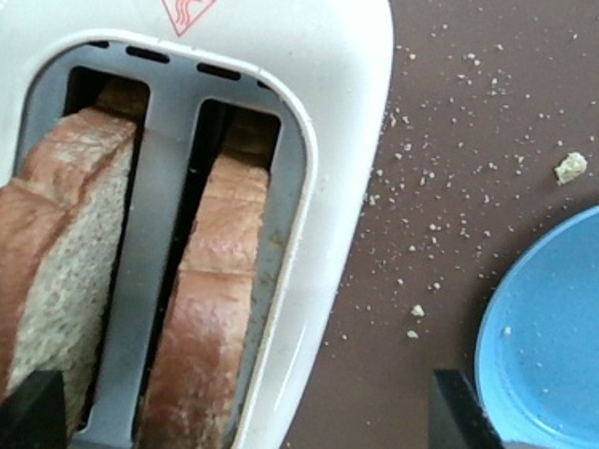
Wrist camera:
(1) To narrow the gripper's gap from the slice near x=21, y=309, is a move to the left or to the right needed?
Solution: Left
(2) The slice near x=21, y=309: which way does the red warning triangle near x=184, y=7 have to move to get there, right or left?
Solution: Left
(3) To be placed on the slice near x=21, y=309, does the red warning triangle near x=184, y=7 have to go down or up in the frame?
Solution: Down
